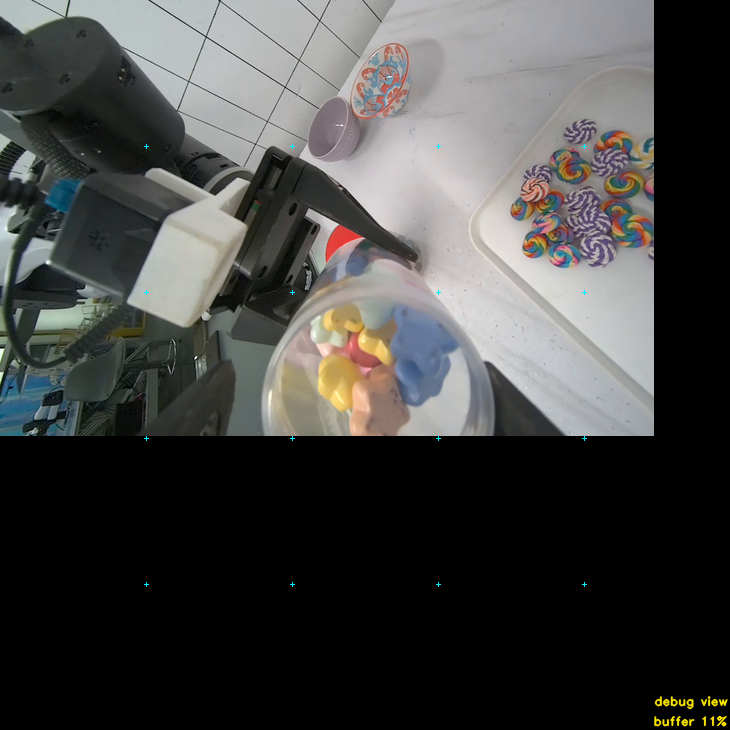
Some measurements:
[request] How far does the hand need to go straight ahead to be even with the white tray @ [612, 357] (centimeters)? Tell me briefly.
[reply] Roughly 10.7 centimeters.
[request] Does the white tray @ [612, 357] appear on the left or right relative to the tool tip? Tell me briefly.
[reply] I'd say right.
